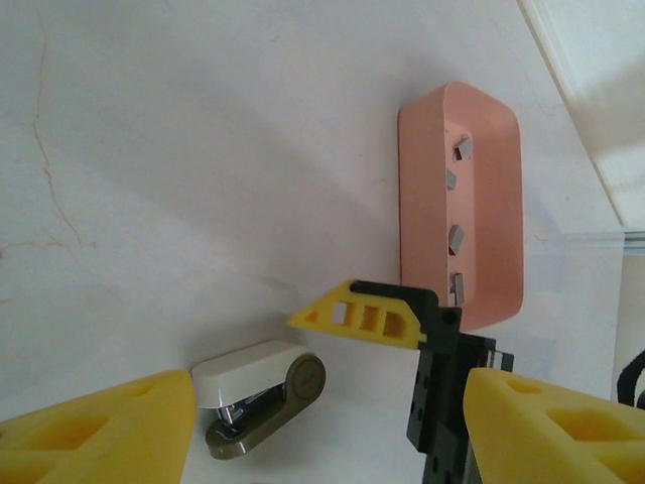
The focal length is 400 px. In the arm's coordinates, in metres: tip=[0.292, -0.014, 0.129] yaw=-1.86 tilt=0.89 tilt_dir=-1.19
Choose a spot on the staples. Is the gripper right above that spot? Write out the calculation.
Staples: at (456, 239)
Where the gripper would land: (150, 332)
Gap right in the image ~ 0.254 m
Gap up in the image ~ 0.051 m
Image right, in the arm's axes = (cos(yaw), sin(yaw)) = (cos(-1.86), sin(-1.86)) = (-0.285, -0.958)
Image up, in the arm's axes = (-sin(yaw), cos(yaw)) = (0.958, -0.285)
Move = gap right * image right + gap up * image up = 0.254 * (-0.285, -0.958) + 0.051 * (0.958, -0.285) = (-0.024, -0.258) m
New position = tip + move = (0.292, -0.014) + (-0.024, -0.258) = (0.268, -0.272) m
Length of the move = sqrt((-0.024)**2 + (-0.258)**2) = 0.259 m
Lined up (within 0.02 m)? 0.259 >= 0.02, so no
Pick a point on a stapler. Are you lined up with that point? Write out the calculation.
Stapler: at (260, 391)
Where the gripper would land: (150, 332)
Gap right in the image ~ 0.045 m
Gap up in the image ~ -0.031 m
Image right, in the arm's axes = (cos(yaw), sin(yaw)) = (cos(-1.86), sin(-1.86)) = (-0.285, -0.958)
Image up, in the arm's axes = (-sin(yaw), cos(yaw)) = (0.958, -0.285)
Move = gap right * image right + gap up * image up = 0.045 * (-0.285, -0.958) + (-0.031) * (0.958, -0.285) = (-0.043, -0.034) m
New position = tip + move = (0.292, -0.014) + (-0.043, -0.034) = (0.249, -0.048) m
Length of the move = sqrt((-0.043)**2 + (-0.034)**2) = 0.055 m
Lined up (within 0.02 m)? 0.055 >= 0.02, so no
